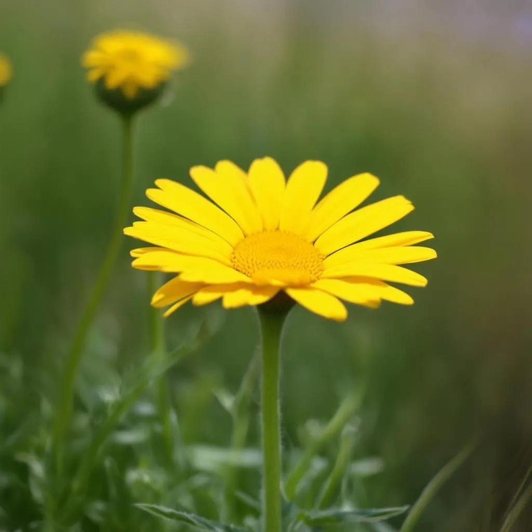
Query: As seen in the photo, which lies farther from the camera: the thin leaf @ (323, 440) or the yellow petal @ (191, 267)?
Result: The thin leaf.
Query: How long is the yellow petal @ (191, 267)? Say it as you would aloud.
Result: Two centimetres.
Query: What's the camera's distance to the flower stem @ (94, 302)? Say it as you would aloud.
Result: Twenty-one centimetres.
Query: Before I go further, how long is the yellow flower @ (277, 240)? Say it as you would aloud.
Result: Five centimetres.
